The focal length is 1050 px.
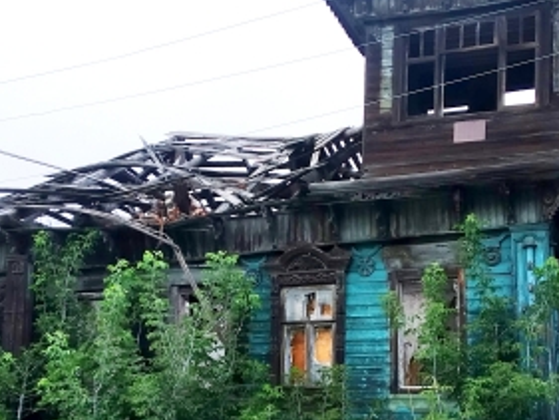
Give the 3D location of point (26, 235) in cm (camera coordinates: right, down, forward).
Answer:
(-401, 41, 1663)

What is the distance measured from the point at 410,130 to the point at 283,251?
253cm

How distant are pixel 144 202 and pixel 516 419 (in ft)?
23.1

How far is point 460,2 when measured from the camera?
49.4ft

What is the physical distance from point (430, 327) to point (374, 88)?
4379 millimetres

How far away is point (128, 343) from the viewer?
44.3 feet

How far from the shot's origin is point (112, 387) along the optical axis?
1318 centimetres

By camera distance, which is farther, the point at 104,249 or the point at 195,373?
the point at 104,249

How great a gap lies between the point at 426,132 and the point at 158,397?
5.38 m

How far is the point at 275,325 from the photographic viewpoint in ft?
48.8

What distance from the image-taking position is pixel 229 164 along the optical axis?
58.0 feet

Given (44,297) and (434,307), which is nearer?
(434,307)

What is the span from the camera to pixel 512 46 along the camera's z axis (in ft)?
48.3

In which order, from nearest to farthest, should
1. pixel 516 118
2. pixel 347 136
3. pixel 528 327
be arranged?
pixel 528 327 → pixel 516 118 → pixel 347 136

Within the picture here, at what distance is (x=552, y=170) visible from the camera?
13.1 m

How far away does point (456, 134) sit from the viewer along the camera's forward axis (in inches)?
577

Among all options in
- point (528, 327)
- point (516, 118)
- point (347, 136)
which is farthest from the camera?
point (347, 136)

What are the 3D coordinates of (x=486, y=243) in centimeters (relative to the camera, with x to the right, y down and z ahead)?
(274, 45, 1383)

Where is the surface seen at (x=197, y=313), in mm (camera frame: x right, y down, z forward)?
(-1065, 1353, 13644)

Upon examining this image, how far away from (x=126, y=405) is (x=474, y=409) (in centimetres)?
440

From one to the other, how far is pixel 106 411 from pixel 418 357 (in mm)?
3923

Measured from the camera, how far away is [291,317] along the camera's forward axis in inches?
587

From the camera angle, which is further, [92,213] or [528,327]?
[92,213]
